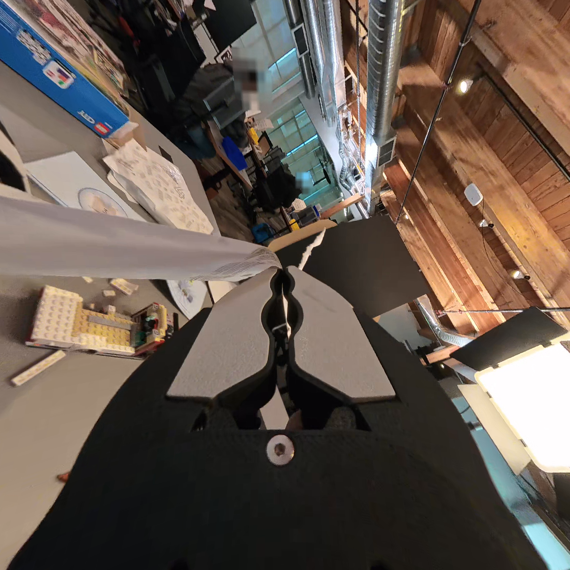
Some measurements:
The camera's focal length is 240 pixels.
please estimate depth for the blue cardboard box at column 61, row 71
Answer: 399 mm
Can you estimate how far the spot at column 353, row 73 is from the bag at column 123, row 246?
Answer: 6631 mm
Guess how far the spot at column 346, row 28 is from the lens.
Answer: 4712 mm
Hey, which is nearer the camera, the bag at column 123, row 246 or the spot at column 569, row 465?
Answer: The bag at column 123, row 246
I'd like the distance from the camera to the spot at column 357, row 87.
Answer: 4738 mm
